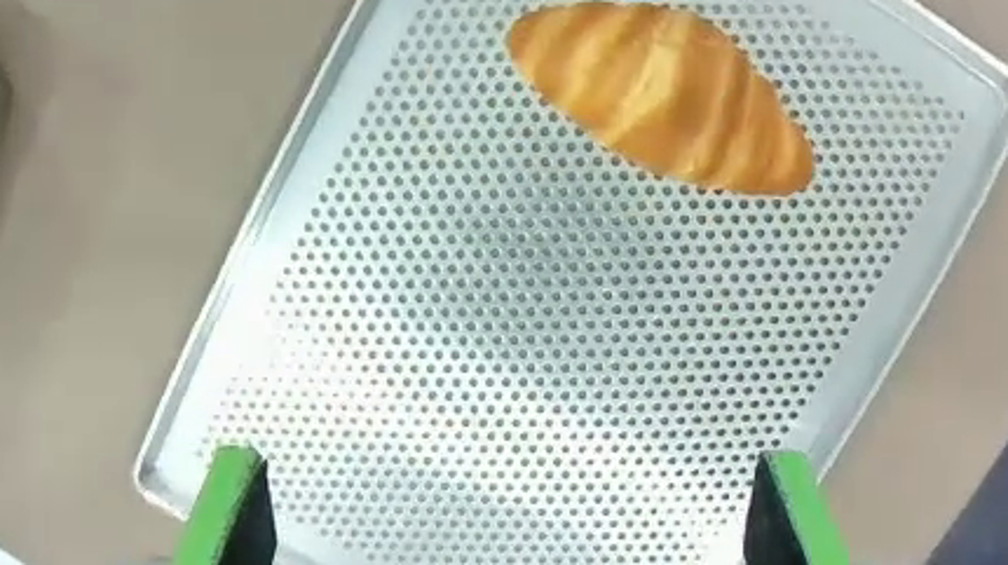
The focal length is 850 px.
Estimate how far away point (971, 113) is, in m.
0.378
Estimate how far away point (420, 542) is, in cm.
41.6
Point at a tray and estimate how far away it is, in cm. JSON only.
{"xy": [465, 423], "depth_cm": 40.7}
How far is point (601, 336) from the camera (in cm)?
39.9
